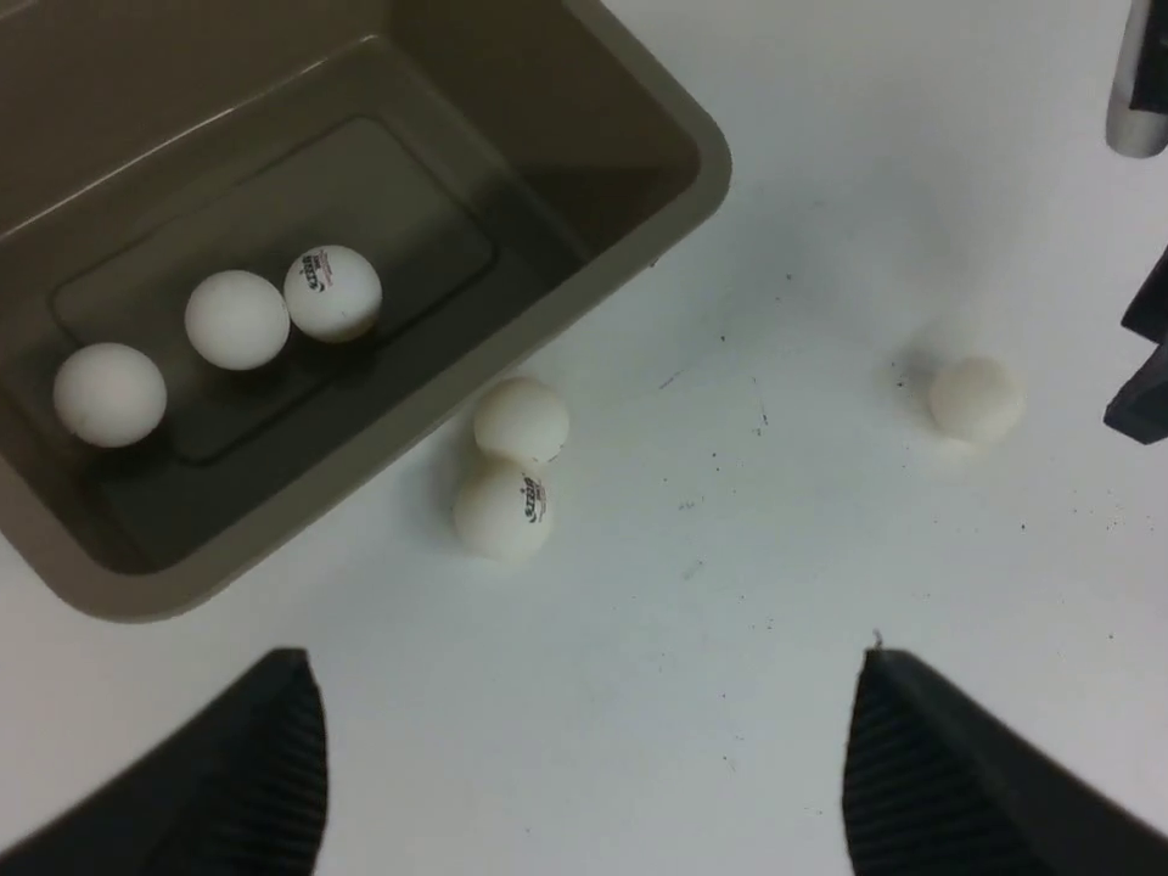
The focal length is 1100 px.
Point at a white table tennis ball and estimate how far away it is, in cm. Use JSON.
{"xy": [108, 387], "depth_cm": 41.3}
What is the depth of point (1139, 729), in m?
0.505
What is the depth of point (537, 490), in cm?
44.1
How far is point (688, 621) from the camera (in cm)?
47.4
